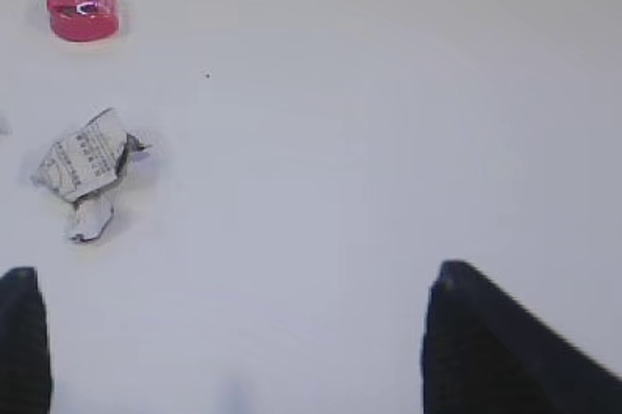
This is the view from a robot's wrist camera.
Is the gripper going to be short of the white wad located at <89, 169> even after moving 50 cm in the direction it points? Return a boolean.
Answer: false
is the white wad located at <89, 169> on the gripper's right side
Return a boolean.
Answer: false
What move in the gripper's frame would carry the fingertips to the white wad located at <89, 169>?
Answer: left: 6.7 cm / down: 10.3 cm / forward: 23.7 cm
